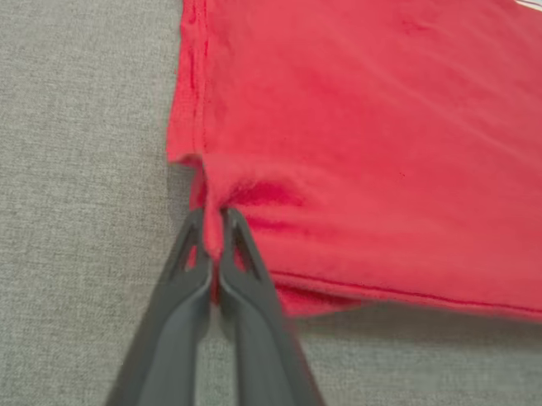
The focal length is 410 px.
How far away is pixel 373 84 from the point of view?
245 millimetres

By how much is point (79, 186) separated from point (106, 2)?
5.46 inches

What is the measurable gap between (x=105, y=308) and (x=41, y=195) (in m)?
0.057

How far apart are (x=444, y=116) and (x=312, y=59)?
8.3 cm

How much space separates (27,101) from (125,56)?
60mm

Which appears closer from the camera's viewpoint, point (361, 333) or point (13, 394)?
point (13, 394)

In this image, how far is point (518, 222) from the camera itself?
22.2cm

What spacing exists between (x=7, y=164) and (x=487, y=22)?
0.344 m

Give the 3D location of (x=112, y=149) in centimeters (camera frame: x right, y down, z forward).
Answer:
(-7.4, -2.5, 18.2)

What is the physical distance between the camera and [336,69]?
243 millimetres

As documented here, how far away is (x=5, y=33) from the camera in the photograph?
20.2 centimetres

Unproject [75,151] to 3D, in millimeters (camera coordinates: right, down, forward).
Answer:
(-90, -24, 176)

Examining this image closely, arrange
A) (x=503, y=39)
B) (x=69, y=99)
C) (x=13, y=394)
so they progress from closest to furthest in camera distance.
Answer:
1. (x=13, y=394)
2. (x=69, y=99)
3. (x=503, y=39)

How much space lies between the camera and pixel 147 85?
20.7 centimetres

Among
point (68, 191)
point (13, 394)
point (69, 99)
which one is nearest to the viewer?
point (13, 394)

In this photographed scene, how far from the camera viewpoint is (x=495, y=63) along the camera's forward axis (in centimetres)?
30.2

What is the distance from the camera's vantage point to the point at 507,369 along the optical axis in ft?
0.621

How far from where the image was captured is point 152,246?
16.6 centimetres

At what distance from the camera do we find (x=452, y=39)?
30.2 centimetres

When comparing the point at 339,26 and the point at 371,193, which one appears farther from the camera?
the point at 339,26

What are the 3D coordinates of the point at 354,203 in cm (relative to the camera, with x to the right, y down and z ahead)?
(3.8, 0.0, 19.7)

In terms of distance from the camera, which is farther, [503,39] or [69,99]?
[503,39]

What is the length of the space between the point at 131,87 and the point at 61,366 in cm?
13.9
